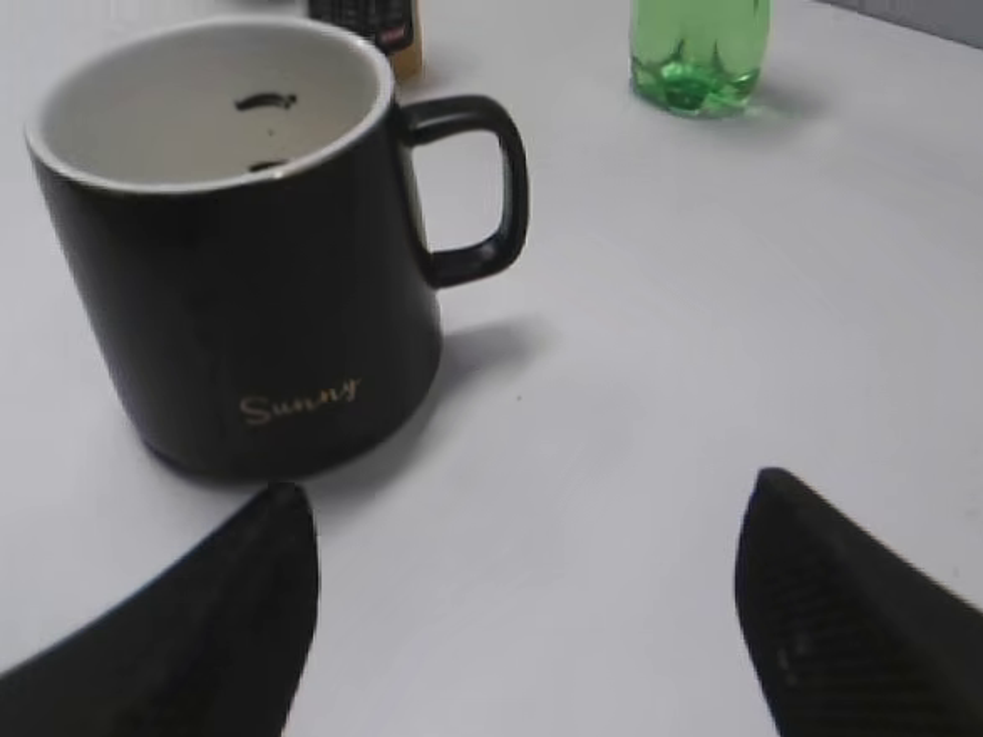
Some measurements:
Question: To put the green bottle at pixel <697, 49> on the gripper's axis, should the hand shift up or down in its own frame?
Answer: up

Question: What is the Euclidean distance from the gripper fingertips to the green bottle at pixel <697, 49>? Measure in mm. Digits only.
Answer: 290

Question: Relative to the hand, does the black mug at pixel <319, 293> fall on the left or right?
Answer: left

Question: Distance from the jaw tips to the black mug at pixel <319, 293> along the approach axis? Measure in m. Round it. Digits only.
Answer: 0.09

